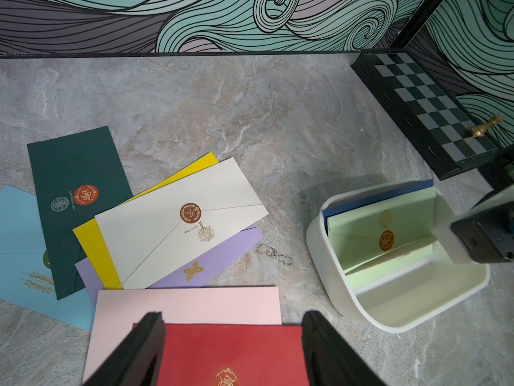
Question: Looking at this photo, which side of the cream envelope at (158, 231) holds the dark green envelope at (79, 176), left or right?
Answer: left

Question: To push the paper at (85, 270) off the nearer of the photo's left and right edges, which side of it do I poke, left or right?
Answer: right

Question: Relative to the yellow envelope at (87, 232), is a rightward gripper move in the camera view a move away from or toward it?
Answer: away from

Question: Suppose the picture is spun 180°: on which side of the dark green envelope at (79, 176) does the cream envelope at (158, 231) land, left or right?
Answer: left

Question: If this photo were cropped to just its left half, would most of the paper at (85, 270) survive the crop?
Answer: yes

